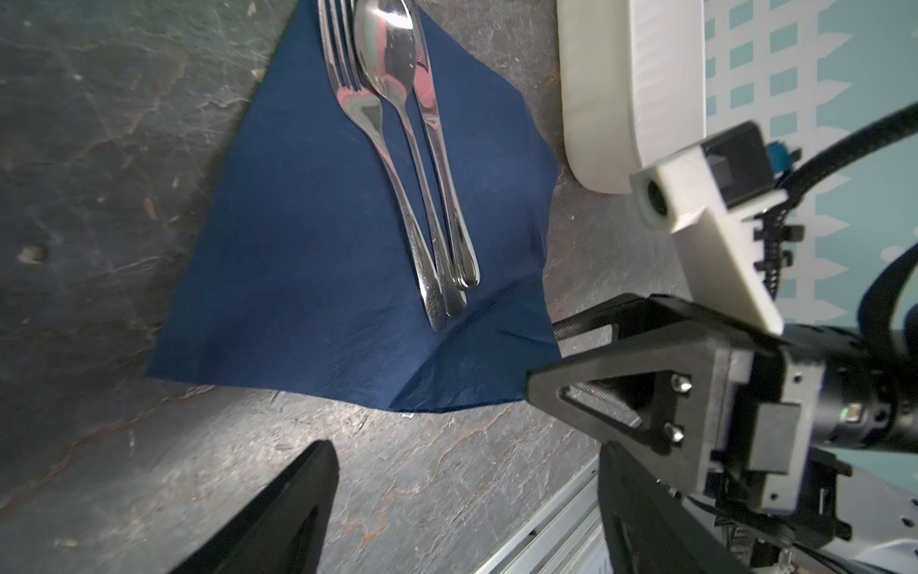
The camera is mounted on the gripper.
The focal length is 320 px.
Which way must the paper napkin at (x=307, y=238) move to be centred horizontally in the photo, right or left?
right
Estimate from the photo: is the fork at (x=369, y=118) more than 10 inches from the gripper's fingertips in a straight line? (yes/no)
no
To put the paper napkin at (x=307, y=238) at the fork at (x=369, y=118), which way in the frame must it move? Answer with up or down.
up
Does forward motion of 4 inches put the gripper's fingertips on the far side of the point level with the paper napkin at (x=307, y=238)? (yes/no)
yes
